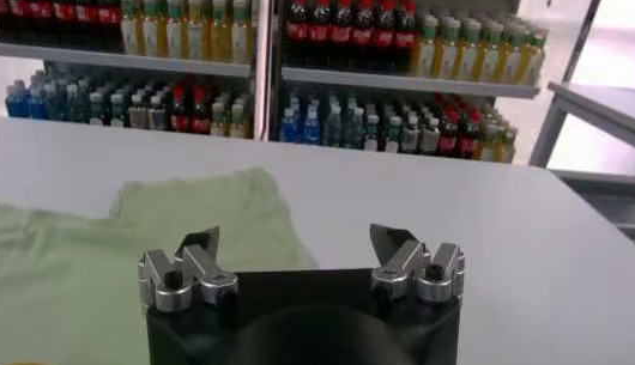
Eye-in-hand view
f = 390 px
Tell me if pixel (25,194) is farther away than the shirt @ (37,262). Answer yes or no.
Yes.
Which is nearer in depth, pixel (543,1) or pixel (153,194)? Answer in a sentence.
Pixel (153,194) is nearer the lens.
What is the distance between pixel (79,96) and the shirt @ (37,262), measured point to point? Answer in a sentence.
I get 1.22 meters.
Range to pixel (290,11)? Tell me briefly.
Approximately 1.23 meters.
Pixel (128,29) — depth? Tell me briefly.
About 1.22 meters.
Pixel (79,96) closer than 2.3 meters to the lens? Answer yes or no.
Yes.
